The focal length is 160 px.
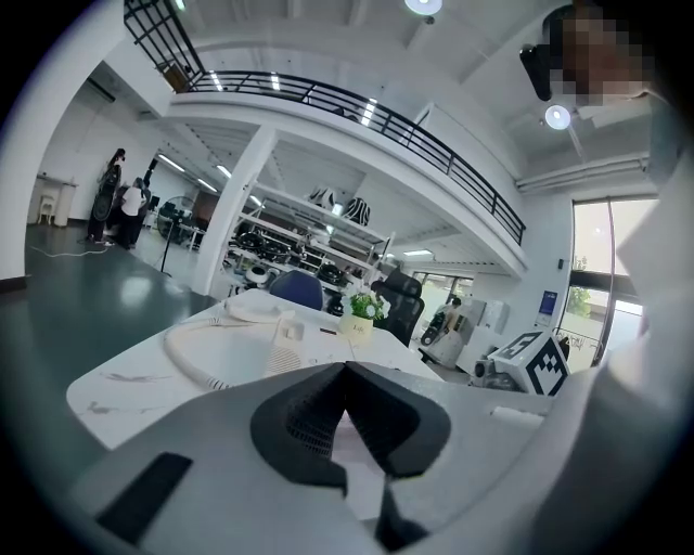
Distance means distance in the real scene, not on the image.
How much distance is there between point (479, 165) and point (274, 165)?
417.4 centimetres

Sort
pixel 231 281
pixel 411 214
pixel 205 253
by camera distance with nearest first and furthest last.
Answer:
1. pixel 205 253
2. pixel 231 281
3. pixel 411 214

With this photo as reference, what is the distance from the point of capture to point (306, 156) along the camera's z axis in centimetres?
249.0

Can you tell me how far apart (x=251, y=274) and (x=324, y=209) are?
122.5 centimetres

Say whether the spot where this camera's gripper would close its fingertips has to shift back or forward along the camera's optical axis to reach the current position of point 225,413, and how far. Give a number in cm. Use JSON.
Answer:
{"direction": "back", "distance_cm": 5.9}

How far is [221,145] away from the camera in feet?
8.249

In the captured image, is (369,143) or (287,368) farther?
(369,143)

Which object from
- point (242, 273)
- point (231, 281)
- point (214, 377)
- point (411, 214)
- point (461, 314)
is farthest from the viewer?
point (461, 314)

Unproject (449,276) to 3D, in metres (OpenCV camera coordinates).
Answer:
(2.906, -0.065, 4.094)

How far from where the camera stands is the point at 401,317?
1.353m

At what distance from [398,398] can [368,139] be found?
2456 mm

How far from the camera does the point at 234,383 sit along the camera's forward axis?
0.192 meters

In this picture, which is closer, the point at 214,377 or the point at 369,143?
the point at 214,377

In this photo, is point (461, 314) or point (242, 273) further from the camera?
point (461, 314)

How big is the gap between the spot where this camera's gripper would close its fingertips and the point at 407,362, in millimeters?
502

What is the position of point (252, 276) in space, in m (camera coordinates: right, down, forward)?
(-1.151, -0.029, 1.876)

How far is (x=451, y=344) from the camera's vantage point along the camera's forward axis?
3.297 m

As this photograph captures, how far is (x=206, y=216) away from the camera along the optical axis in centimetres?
401.9

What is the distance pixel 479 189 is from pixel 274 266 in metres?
3.702

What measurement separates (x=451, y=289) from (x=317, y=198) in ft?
13.076

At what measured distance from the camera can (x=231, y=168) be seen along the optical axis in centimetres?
356.0

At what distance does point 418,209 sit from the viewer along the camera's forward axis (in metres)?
2.788

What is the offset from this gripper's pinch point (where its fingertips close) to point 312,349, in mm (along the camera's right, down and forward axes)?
(-65, 73, 168)

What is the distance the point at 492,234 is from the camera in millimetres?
2204

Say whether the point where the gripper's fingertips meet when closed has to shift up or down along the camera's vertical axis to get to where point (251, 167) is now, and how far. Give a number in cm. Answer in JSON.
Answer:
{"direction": "up", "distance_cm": 142.1}

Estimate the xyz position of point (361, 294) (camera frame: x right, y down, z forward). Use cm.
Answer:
(6.1, 5.4, 58.4)

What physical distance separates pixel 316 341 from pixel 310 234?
181.0cm
